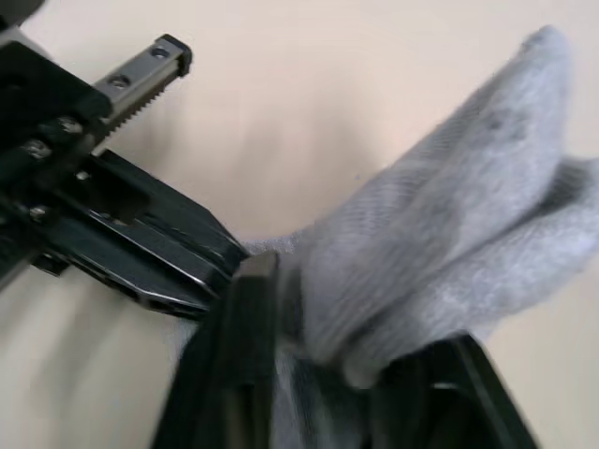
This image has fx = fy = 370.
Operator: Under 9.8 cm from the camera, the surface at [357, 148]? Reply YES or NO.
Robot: NO
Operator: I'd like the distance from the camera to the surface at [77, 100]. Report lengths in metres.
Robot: 0.105 m
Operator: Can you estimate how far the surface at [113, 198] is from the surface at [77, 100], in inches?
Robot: 1.2 in
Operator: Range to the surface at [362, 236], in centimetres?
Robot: 6.8 cm
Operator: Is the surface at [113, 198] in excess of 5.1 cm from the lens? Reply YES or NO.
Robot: YES
